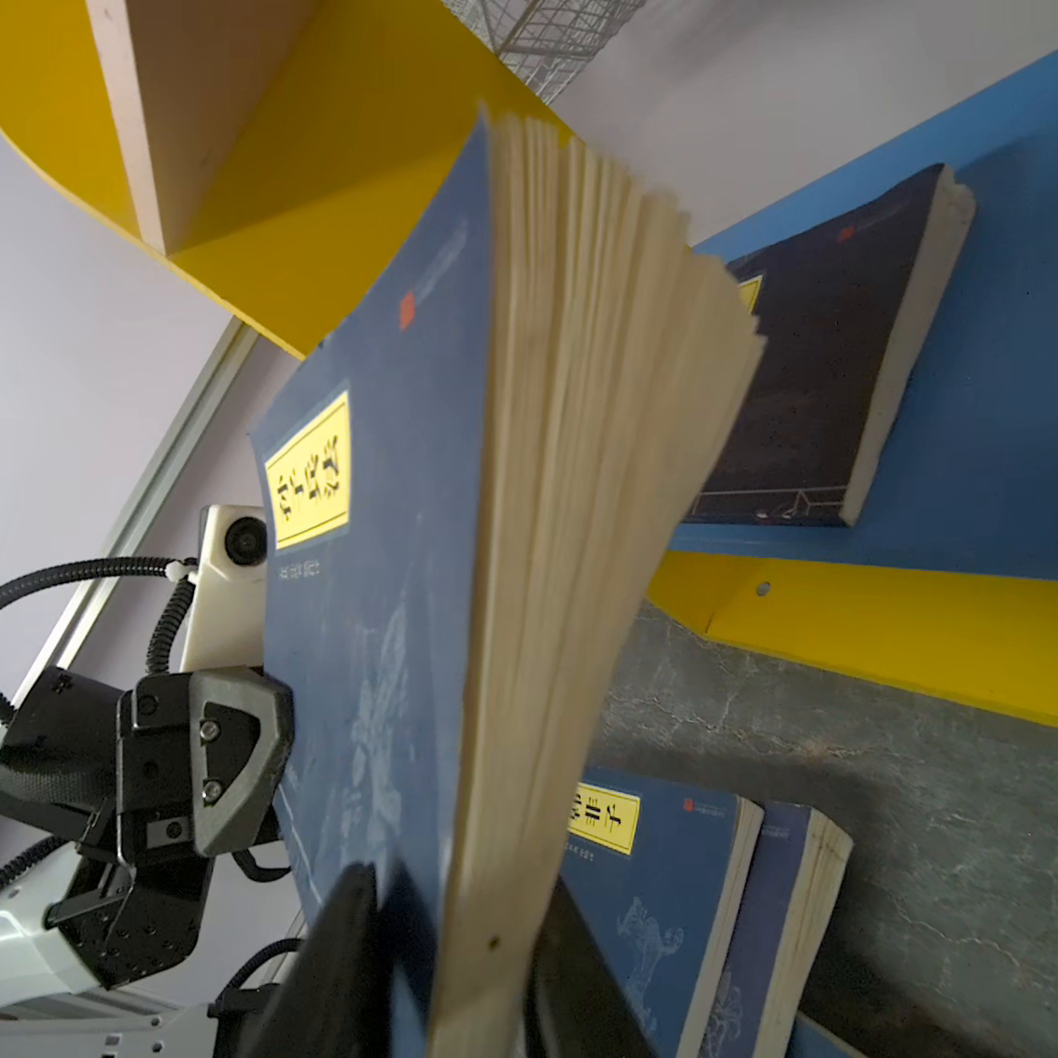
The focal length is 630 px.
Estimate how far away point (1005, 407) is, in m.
0.191
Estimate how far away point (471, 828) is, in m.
0.070
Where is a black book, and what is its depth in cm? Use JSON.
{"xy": [844, 289], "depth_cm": 25.0}
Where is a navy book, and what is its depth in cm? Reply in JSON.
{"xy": [795, 869], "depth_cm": 27.4}
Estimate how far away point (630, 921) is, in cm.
33.1
